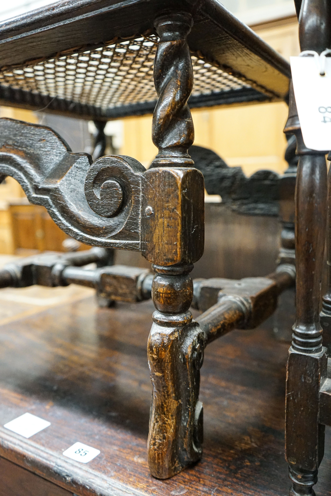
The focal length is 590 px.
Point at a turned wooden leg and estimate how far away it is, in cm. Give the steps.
Position in the image: (172, 259)
Opposite edges: (172, 16), (172, 474)
Apparent size = 474 - 16 = 458 px
True size: about 39.9 cm
Depth = focal length * true size / apparent size = 590 * 39.9 / 458 = 51.4 cm
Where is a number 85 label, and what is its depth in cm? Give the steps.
Position in the image: (81, 453)
Opposite edges: (63, 452), (99, 454)
Apparent size = sqrt((99 - 63)^2 + (454 - 452)^2) = 36 px
True size: about 3.5 cm
Depth = focal length * true size / apparent size = 590 * 3.5 / 36 = 57.4 cm
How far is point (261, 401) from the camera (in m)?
0.675
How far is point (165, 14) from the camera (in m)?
0.489
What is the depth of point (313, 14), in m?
0.471
